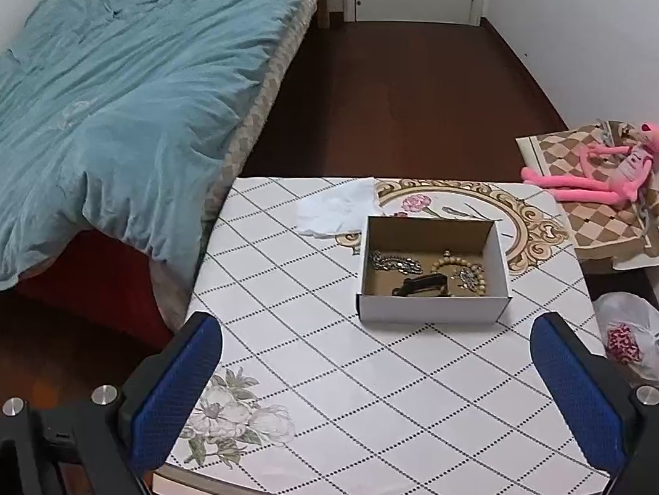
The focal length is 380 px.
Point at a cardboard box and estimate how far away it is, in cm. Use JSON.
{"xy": [413, 237], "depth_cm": 52.0}
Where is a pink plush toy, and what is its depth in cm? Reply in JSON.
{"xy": [619, 190], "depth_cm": 88.4}
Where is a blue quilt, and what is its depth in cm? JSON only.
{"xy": [105, 120], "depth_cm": 46.9}
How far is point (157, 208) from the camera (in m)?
0.46
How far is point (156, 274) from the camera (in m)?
0.52
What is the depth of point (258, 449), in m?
0.34
